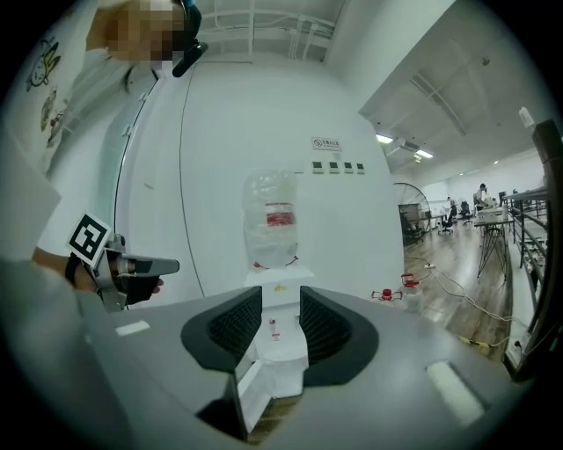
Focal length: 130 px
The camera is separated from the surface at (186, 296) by 0.670 m.
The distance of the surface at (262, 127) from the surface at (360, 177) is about 0.850 m.
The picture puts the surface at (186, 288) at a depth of 0.677 m.
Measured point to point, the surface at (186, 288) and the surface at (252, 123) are 1.235 m apart.
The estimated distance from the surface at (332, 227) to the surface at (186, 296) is 1.067 m.
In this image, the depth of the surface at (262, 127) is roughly 0.863 m.
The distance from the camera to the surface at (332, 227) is 0.867 m.
